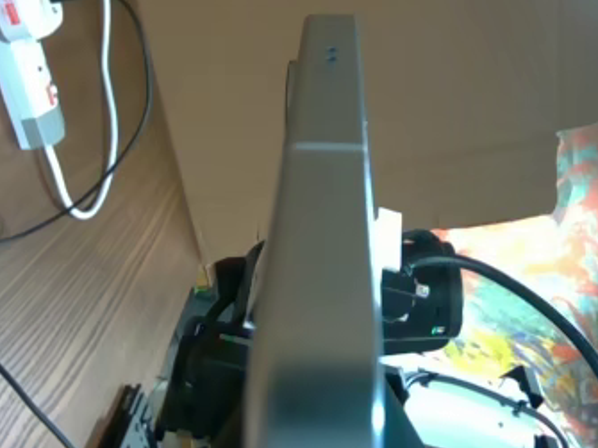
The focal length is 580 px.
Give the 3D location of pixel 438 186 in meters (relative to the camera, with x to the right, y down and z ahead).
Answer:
(0.241, -0.066, 0.990)

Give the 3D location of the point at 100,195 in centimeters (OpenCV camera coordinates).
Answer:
(-23.1, -3.4, 68.8)

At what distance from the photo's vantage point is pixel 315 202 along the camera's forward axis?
0.08 m

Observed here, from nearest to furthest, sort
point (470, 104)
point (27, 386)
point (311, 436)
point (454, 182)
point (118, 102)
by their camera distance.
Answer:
1. point (311, 436)
2. point (27, 386)
3. point (118, 102)
4. point (470, 104)
5. point (454, 182)

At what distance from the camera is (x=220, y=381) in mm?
232

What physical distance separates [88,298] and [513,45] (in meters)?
0.71

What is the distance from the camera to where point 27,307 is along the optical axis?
1.752 feet

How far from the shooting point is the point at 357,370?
64 millimetres

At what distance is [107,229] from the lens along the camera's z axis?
71.0 centimetres

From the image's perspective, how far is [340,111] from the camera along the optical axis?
0.10 metres

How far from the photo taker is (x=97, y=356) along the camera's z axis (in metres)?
0.65

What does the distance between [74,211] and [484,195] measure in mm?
677

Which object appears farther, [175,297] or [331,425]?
[175,297]

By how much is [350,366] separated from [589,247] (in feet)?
9.84

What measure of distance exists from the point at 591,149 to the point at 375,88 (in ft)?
6.50

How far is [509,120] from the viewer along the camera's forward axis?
932 millimetres

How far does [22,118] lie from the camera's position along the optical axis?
1.745 ft

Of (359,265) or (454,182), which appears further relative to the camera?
(454,182)

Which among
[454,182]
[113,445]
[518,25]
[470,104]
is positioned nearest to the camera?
[113,445]

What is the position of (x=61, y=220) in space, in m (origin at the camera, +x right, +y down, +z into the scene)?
(-0.242, -0.005, 0.604)

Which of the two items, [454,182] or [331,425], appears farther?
[454,182]

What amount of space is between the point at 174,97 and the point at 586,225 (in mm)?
2333

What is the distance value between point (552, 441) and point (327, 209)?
1.351 feet
